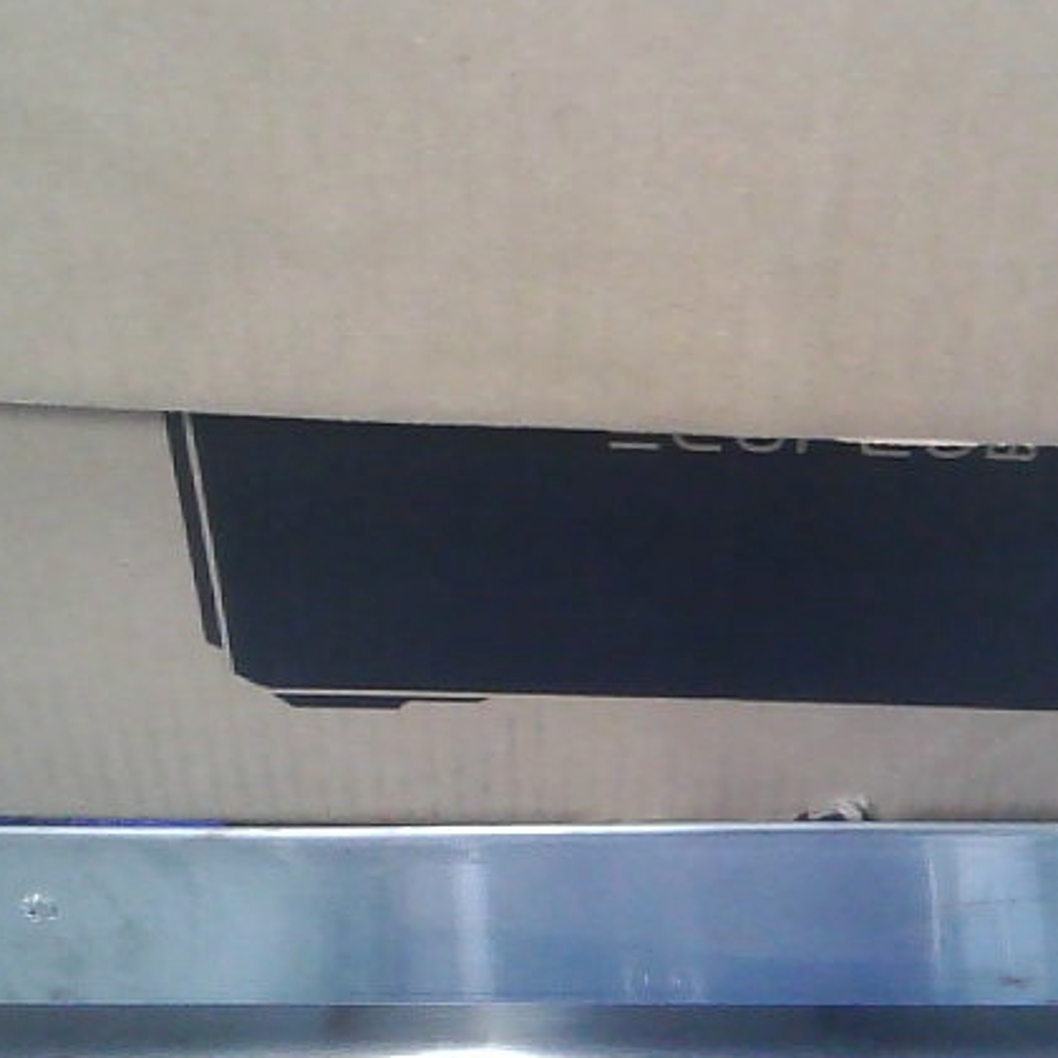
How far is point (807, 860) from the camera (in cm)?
29.5
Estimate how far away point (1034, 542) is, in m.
0.253
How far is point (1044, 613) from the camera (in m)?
0.262
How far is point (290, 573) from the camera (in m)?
0.256
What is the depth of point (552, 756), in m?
0.283
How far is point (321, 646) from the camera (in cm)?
26.7
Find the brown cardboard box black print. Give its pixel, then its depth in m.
(351, 426), 0.240 m
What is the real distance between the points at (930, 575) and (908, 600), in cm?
0.7
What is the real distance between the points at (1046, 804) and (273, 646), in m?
0.181
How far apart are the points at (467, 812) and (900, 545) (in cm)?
12.1
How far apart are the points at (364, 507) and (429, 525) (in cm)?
1.3
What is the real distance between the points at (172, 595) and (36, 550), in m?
0.028
